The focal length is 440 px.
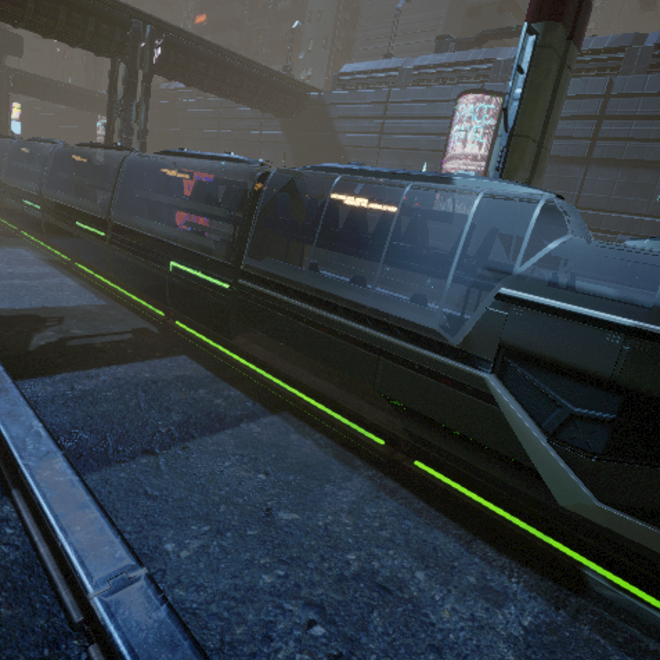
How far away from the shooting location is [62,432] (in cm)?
868

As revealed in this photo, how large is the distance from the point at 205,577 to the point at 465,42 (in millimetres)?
31848

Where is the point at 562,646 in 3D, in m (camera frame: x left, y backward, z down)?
(-3.14, -6.79, 4.31)

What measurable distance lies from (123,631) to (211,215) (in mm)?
11065

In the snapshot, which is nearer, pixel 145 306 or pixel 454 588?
pixel 454 588

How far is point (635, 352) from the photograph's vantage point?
257 inches

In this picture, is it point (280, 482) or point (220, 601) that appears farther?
point (280, 482)

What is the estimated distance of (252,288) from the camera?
11409 millimetres

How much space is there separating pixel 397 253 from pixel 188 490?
19.5 ft

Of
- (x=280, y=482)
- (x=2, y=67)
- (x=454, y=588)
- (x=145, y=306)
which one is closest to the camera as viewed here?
(x=454, y=588)

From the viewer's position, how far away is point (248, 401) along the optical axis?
11625 millimetres

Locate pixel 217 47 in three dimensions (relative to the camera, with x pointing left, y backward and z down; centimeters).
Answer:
(665, -2445, -1672)

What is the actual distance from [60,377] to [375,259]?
8.38 m

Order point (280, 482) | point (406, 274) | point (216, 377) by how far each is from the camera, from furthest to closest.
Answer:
1. point (406, 274)
2. point (216, 377)
3. point (280, 482)

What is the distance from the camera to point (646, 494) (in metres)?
6.71

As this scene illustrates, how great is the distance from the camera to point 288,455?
9680mm

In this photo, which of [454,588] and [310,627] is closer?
[310,627]

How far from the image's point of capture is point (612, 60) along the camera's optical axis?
21132 millimetres

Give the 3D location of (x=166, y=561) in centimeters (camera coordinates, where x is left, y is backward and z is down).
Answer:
(238, -646, 331)

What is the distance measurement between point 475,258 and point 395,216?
201cm

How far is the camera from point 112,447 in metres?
8.59

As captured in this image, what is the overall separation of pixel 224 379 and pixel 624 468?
9198mm

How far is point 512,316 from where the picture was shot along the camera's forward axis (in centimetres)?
747
